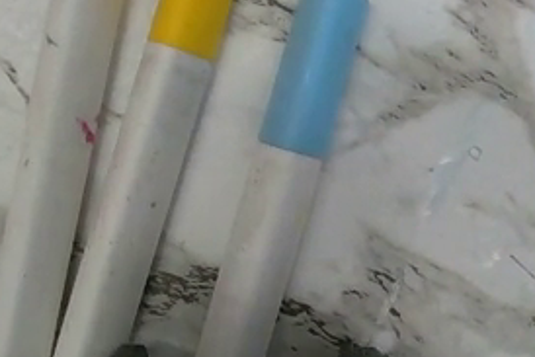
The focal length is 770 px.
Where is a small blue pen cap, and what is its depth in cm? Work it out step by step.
Pixel: (329, 18)
Edges: (282, 58), (348, 75)
Apparent size = √((348 - 282)² + (75 - 58)²) = 68 px
Real size ≈ 1.2 cm
Distance = focal length × real size / apparent size = 770 × 1.2 / 68 = 13.6 cm
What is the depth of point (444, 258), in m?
0.148
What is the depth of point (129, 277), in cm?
14.4
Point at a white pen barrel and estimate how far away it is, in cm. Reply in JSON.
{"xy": [278, 201], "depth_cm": 13.9}
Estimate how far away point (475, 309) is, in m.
0.150
